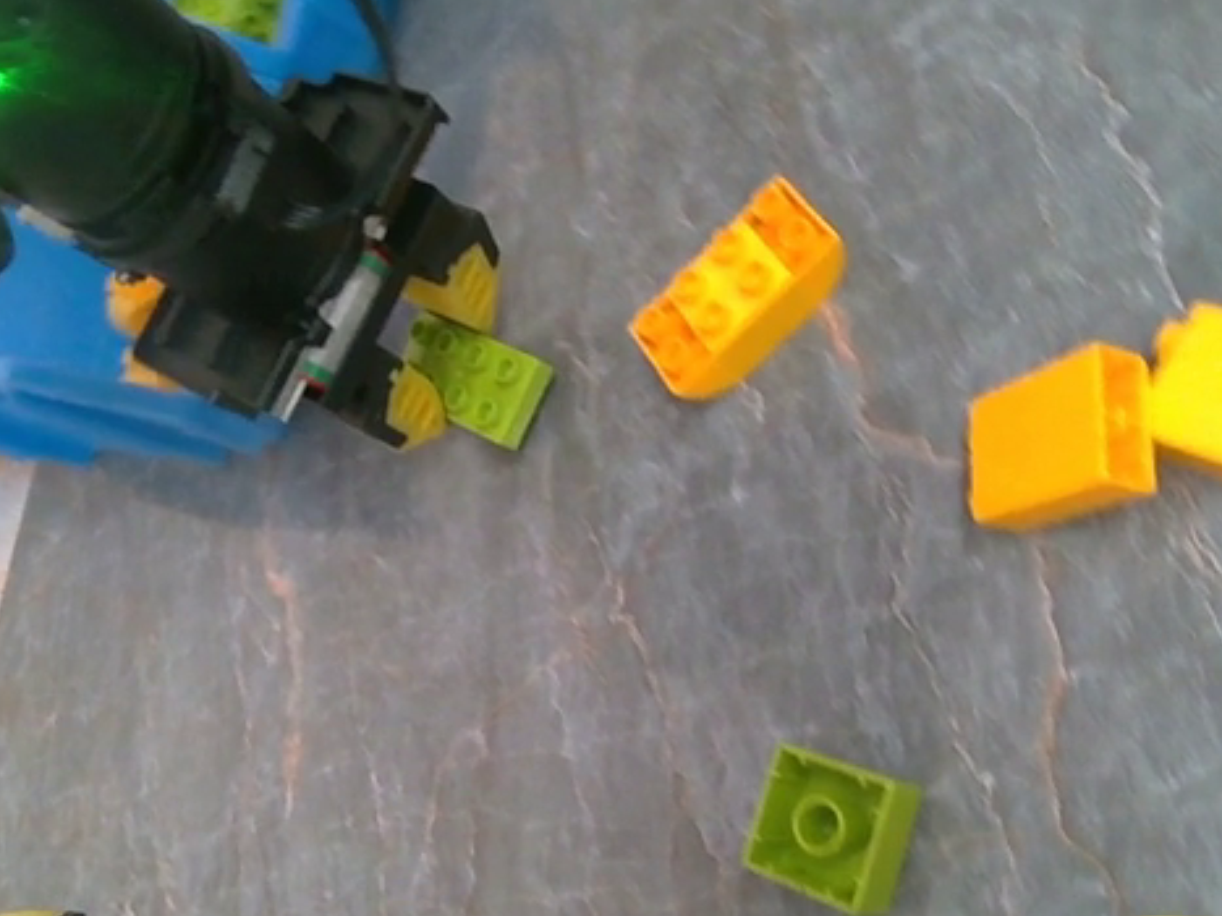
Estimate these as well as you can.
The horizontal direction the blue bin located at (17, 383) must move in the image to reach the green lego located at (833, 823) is right.
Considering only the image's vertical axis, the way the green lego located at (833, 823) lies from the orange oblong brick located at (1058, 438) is down.
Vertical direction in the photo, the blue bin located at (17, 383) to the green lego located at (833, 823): down.
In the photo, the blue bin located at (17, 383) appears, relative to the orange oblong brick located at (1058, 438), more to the left.
